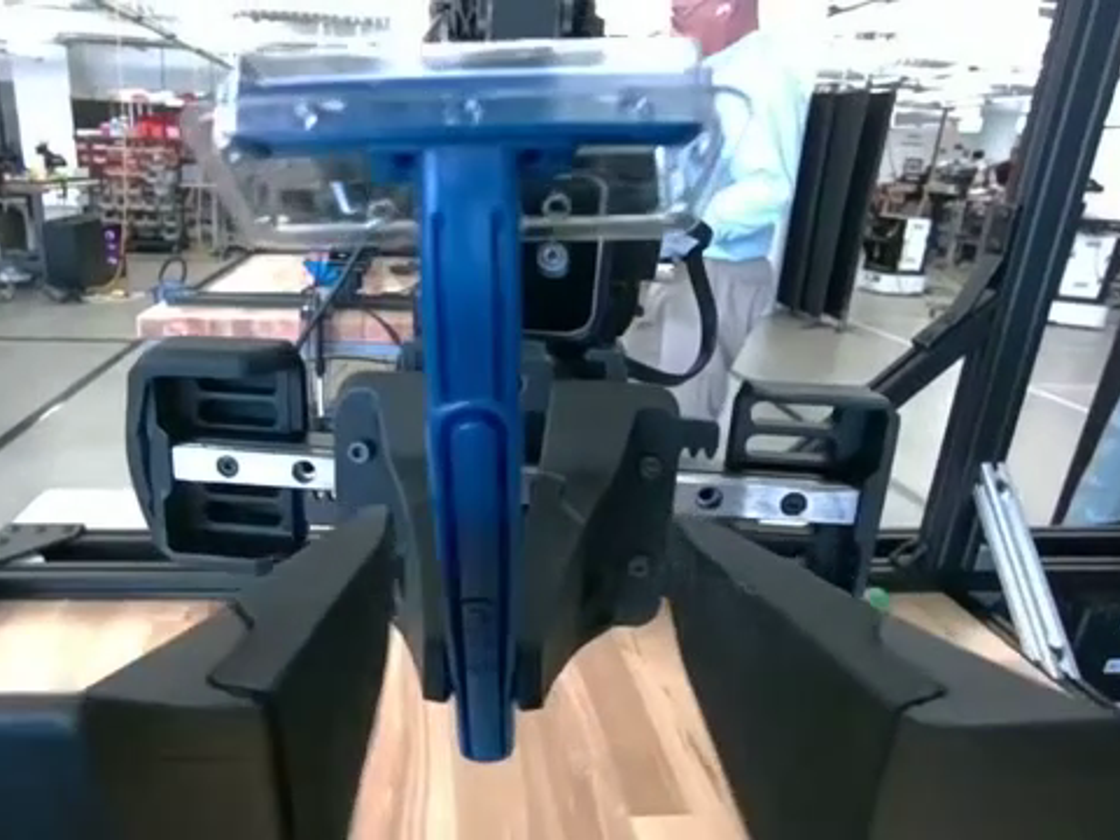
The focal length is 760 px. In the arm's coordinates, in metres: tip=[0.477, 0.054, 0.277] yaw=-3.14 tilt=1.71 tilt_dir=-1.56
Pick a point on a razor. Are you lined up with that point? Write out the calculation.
Razor: pixel (465, 467)
Spot straight below the gripper: (530, 665)
Error right in the picture ≈ -0.010 m
Error up in the picture ≈ -0.021 m, after correcting for the viewing angle (in raw pixels, the point is above the landing spot)
Picture right, in the arm's axes = (cos(yaw), sin(yaw)) = (cos(-3.14), sin(-3.14)) = (-1.000, -0.002)
Picture up, in the arm's axes = (-sin(yaw), cos(yaw)) = (0.002, -1.000)
Move = error right * picture right + error up * picture up = -0.010 * (-1.000, -0.002) + (-0.021) * (0.002, -1.000) = (0.010, 0.021) m
Target = tip + move = (0.477, 0.054) + (0.010, 0.021) = (0.487, 0.075) m
Distance to move = sqrt(0.010^2 + 0.021^2) = 0.023 m
Lined up (within 0.02 m)? 0.023 >= 0.02, so no
